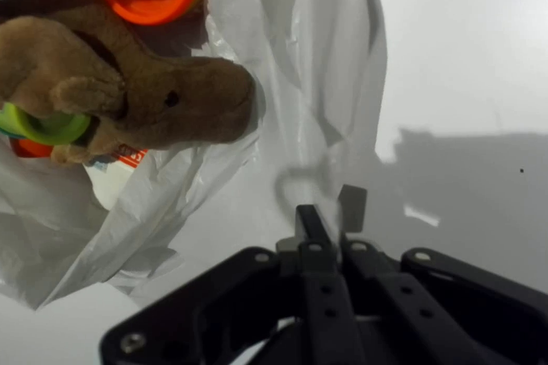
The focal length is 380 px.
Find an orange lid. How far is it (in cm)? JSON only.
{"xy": [151, 8], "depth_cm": 17.6}
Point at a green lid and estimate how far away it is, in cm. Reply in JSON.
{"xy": [53, 129], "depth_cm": 19.1}
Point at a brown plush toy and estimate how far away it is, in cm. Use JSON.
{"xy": [202, 101], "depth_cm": 18.0}
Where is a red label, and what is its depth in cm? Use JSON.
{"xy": [132, 157], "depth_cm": 23.2}
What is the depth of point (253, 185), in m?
0.229
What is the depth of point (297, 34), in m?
0.186
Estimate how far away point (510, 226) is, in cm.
21.2
